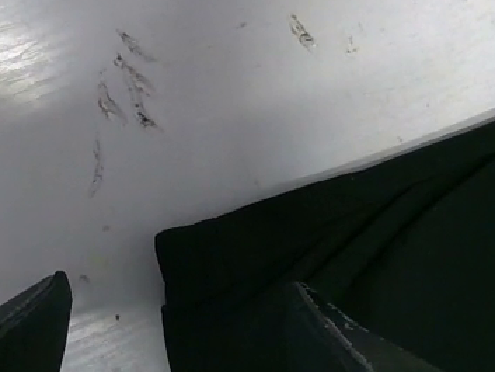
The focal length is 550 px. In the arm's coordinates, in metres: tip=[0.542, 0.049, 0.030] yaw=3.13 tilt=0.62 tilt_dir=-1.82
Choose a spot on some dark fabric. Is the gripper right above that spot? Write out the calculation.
Dark fabric: pixel (487, 250)
Where the gripper would land: (170, 277)
Error right in the picture ≈ 0.102 m
Error up in the picture ≈ 0.003 m
Picture right, in the arm's axes = (cos(yaw), sin(yaw)) = (cos(3.13), sin(3.13)) = (-1.000, 0.012)
Picture up, in the arm's axes = (-sin(yaw), cos(yaw)) = (-0.012, -1.000)
Move = error right × picture right + error up × picture up = 0.102 × (-1.000, 0.012) + 0.003 × (-0.012, -1.000) = (-0.102, -0.002) m
Goal = tip + move = (0.542, 0.049) + (-0.102, -0.002) = (0.440, 0.047) m
Length of the move = √((-0.102)² + (-0.002)²) = 0.102 m
Lined up (within 0.02 m)? 0.102 ≥ 0.02, so no
